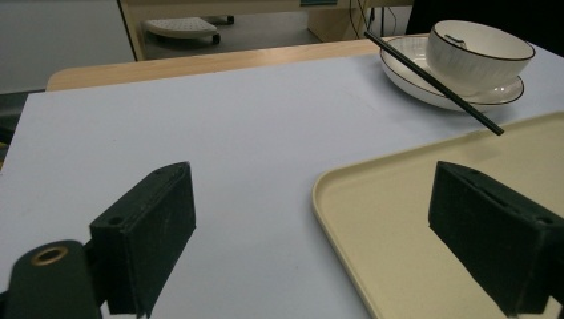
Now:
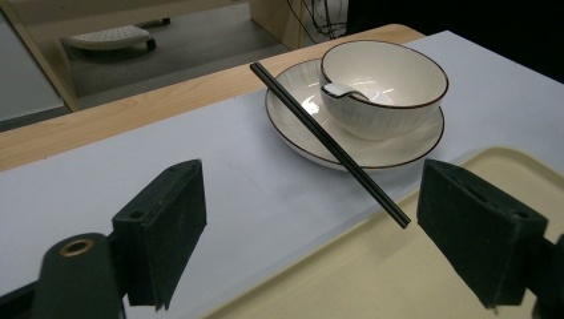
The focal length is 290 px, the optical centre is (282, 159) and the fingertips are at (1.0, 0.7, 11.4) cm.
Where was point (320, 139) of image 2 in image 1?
[428, 80]
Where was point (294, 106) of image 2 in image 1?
[406, 60]
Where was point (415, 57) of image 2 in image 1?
[505, 34]
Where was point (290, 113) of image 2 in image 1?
[402, 65]
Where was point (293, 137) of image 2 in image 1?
[406, 77]
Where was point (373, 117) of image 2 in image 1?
[475, 65]
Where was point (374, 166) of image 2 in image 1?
[471, 102]
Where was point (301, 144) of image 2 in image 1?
[413, 82]
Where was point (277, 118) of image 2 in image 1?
[392, 66]
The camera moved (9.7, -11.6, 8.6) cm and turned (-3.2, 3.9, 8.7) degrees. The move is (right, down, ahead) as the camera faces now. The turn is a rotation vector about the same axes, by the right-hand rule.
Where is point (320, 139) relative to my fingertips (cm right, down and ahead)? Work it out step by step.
Match in image 1: (428, 80)
Lens distortion: small
With the camera's turn undone = (428, 80) rotated by (3.2, -3.9, -8.7) degrees = (392, 45)
Parallax in y = 45 - 139 = -94 px
Pixels from centre = 45 - 159 = -114 px
Depth = (focal length * move down - pixels from centre * move ahead) / parallax = (290 * (-11.6) - (-114) * 8.6) / (-94) = (-3364 - (-980.4)) / (-94) = -2383.6 / (-94) = 25.4 cm
Right of the camera = (x - centre x) * depth / focal length = (320 - 282) * 25.4 / 290 = 3.3 cm
Down from the camera = (y - centre y) * depth / focal length = (139 - 159) * 25.4 / 290 = -1.8 cm
Offset = (right, down, depth) - fingertips = (3.3, -1.8, 25.4) - (1.0, 0.7, 11.4) = (2.3, -2.5, 14.0) cm
Between the fingers? no
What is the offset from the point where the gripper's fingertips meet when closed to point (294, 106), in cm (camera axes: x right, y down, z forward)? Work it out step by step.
Match in image 1: (406, 60)
Lens distortion: small
With the camera's turn undone = (406, 60) rotated by (3.2, -3.9, -8.7) degrees = (368, 28)
Parallax in y = 28 - 106 = -78 px
Pixels from centre = 28 - 159 = -131 px
Depth = (focal length * move down - pixels from centre * move ahead) / parallax = (290 * (-11.6) - (-131) * 8.6) / (-78) = (-3364 - (-1126.6)) / (-78) = -2237.4 / (-78) = 28.7 cm
Right of the camera = (x - centre x) * depth / focal length = (294 - 282) * 28.7 / 290 = 1.2 cm
Down from the camera = (y - centre y) * depth / focal length = (106 - 159) * 28.7 / 290 = -5.2 cm
Offset = (right, down, depth) - fingertips = (1.2, -5.2, 28.7) - (1.0, 0.7, 11.4) = (0.2, -5.9, 17.3) cm
Between the fingers? no
